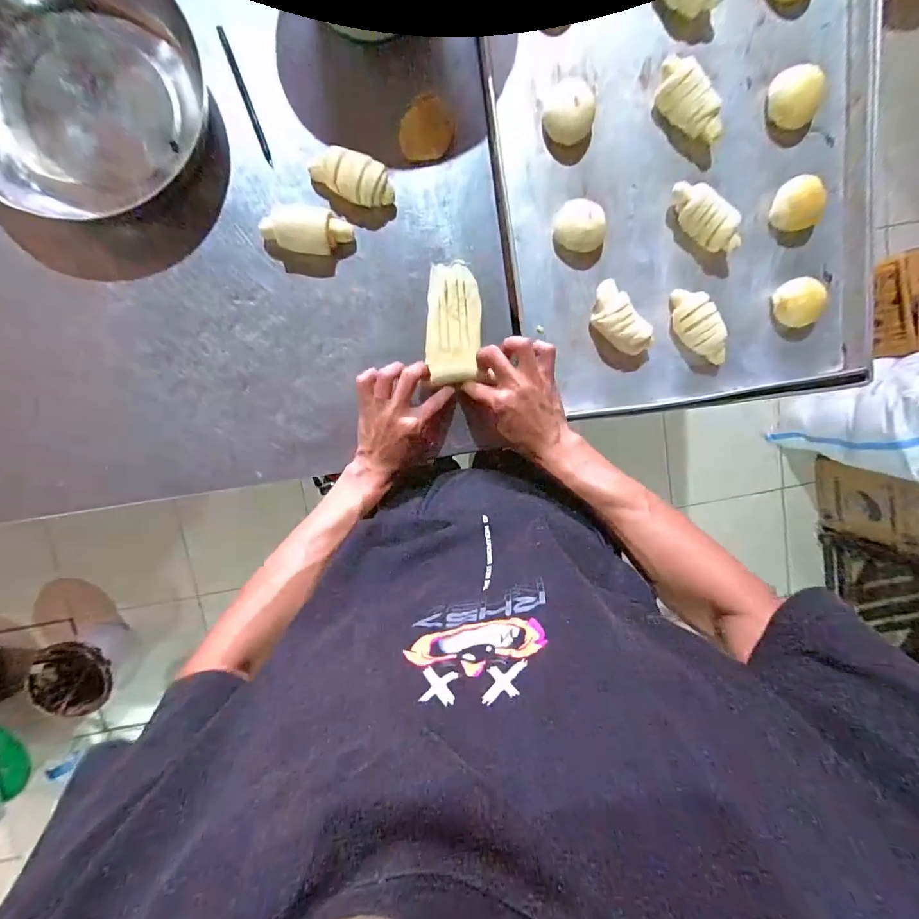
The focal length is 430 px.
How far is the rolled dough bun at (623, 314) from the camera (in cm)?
50.2
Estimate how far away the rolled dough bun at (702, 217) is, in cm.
49.9
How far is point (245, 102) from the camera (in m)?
0.47
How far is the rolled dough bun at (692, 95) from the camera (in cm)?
48.0
